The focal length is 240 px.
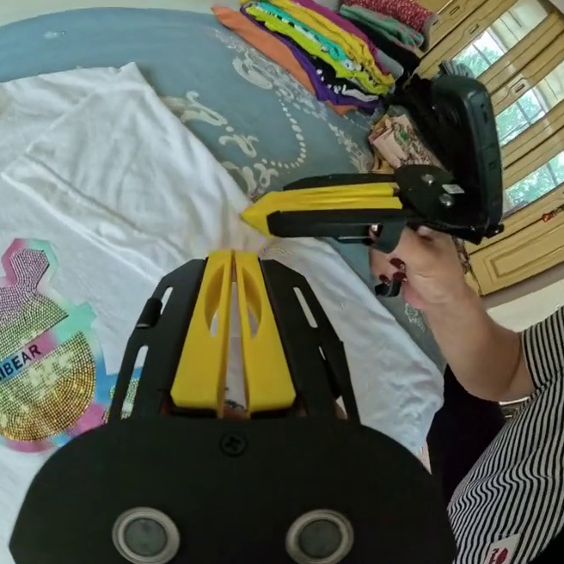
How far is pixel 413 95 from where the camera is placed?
0.714m

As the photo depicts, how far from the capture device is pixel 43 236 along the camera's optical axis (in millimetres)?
124

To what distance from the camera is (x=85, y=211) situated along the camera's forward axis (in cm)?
15.0

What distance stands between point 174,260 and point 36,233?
121mm

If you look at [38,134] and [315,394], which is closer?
[315,394]

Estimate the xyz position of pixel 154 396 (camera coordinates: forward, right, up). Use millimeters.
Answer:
(58, -34, -33)

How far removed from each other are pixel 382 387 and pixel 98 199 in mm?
384

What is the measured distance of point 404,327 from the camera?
0.370m

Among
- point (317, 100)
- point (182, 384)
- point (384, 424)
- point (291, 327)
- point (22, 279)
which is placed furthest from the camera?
point (317, 100)

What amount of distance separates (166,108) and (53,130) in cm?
13.6

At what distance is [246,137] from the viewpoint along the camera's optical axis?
0.300 meters

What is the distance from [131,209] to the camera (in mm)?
176

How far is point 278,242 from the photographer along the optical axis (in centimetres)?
25.9

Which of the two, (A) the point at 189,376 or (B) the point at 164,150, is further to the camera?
(B) the point at 164,150

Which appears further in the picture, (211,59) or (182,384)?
(211,59)

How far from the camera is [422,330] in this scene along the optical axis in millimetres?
406

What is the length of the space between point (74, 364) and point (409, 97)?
1.188 meters

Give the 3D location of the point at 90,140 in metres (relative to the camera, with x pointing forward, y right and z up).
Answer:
(0.161, -0.182, 0.139)

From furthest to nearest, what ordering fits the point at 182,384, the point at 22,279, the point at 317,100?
the point at 317,100
the point at 22,279
the point at 182,384

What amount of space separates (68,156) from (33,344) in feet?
0.557

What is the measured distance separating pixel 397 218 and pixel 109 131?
0.906 feet

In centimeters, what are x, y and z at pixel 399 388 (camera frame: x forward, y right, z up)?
(31.8, 17.4, -15.2)

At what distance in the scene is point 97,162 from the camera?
0.535 feet
